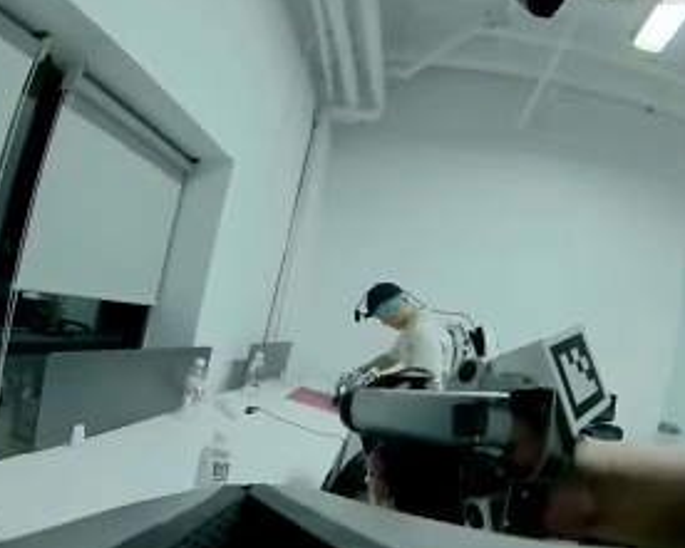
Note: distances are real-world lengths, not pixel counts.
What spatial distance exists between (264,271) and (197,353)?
0.871m

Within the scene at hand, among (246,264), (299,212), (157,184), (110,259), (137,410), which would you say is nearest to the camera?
(137,410)

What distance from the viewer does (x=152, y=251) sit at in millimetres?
1325

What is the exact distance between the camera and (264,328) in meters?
2.211

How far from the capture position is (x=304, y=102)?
7.620ft

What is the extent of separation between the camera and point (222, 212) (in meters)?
1.436

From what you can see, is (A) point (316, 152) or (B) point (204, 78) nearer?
(B) point (204, 78)

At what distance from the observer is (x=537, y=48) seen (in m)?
2.622

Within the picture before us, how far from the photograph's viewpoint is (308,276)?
8.772ft

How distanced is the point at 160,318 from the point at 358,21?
1.955m

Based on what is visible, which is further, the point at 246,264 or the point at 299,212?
the point at 299,212

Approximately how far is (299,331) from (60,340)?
1760 millimetres

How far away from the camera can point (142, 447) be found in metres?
0.827

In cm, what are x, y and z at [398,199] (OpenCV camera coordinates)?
(40.0, -52.4, 271.6)

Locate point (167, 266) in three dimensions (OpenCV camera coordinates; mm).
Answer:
(-707, -39, 1416)

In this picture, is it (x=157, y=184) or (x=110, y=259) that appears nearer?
(x=110, y=259)

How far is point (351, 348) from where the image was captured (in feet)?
8.464

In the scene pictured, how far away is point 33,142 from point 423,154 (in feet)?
8.141

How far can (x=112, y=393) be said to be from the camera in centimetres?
82.3

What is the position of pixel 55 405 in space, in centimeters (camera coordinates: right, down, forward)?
(-62.0, 29.1, 63.3)

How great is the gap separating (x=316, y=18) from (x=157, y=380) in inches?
76.21

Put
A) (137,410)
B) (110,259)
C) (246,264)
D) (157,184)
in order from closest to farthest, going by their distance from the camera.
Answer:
(137,410)
(110,259)
(157,184)
(246,264)

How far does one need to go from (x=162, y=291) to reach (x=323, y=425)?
0.907 metres
